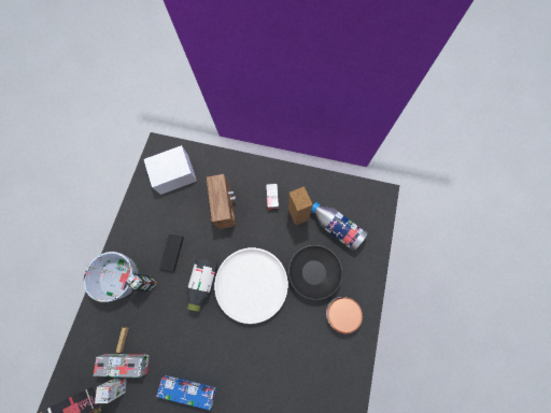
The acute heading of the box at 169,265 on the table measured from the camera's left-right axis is 80°.
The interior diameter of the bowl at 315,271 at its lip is 132 mm.
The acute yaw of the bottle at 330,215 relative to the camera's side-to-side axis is 39°.
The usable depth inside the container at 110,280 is 49 mm.
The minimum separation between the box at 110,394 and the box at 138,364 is 12 mm.
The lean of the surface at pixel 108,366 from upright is 90°.
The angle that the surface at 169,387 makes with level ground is 0°.
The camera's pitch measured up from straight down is 16°.
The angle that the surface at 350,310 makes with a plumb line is 90°.
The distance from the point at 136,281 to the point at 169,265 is 103 mm.
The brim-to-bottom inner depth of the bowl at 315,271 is 33 mm.
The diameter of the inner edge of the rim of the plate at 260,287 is 181 mm.
